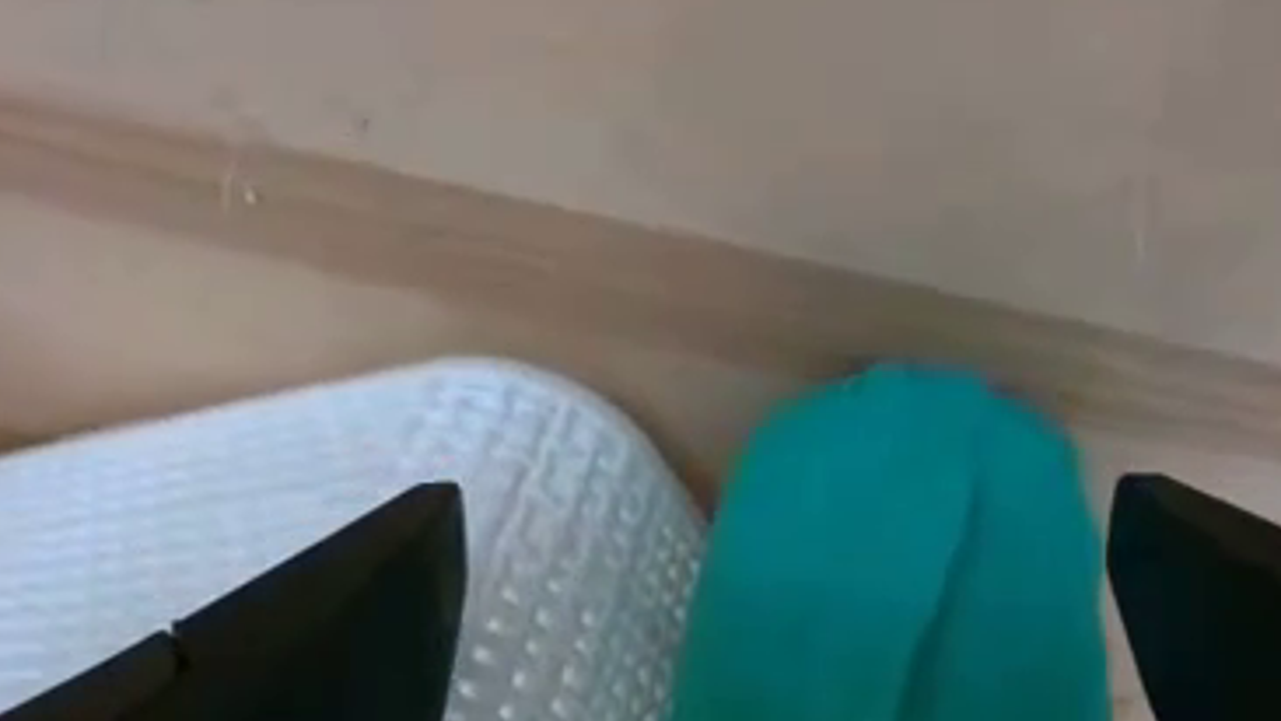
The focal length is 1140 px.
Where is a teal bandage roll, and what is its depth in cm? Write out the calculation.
Pixel: (890, 656)
Edge pixels: (683, 645), (1107, 692)
Apparent size = √((1107 − 683)² + (692 − 645)²) = 427 px
True size ≈ 4.5 cm
Distance = focal length × true size ÷ apparent size = 1140 × 4.5 ÷ 427 = 12.0 cm
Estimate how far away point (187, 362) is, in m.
0.169
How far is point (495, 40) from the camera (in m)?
0.116
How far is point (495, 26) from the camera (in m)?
0.115
